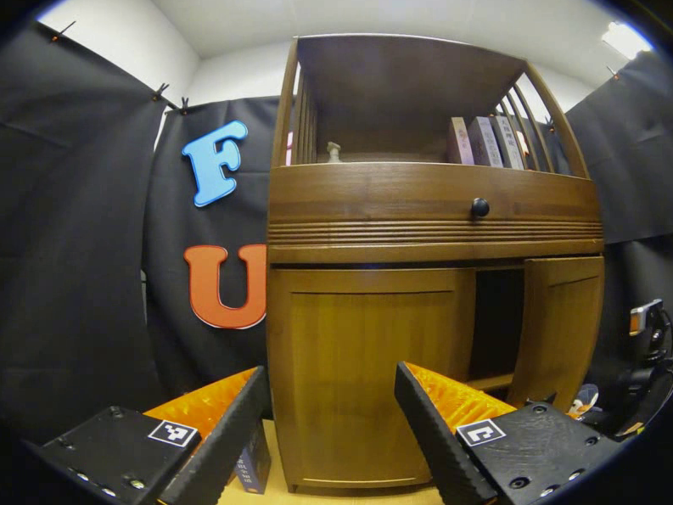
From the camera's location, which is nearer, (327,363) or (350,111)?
(327,363)

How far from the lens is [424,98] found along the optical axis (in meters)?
0.580

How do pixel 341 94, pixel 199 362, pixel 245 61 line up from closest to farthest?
pixel 341 94 < pixel 199 362 < pixel 245 61

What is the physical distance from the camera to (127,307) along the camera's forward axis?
1.958 ft

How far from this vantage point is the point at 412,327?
30.0 centimetres

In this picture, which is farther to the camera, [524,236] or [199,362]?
[199,362]

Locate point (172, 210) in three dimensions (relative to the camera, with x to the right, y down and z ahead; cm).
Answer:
(-51.1, -14.8, 72.8)

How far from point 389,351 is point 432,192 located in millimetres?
222

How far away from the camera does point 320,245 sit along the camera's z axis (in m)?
0.302

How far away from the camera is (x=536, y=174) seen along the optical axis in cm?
29.4

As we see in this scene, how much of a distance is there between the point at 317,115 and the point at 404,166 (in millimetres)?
490

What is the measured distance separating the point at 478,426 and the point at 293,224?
0.280 metres

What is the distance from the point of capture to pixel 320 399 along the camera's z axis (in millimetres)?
301

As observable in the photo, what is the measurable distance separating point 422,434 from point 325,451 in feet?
1.084

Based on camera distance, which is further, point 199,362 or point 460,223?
point 199,362

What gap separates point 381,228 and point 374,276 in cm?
6.1

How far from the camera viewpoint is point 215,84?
4.105 ft

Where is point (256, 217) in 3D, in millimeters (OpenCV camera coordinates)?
(-225, -111, 736)

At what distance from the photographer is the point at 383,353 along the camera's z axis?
0.986 feet

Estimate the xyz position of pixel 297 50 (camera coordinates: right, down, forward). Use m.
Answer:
(-0.086, -0.502, 0.433)

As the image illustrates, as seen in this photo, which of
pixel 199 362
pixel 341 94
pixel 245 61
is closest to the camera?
pixel 341 94

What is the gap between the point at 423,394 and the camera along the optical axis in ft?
0.338

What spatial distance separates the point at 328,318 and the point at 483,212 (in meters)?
0.231
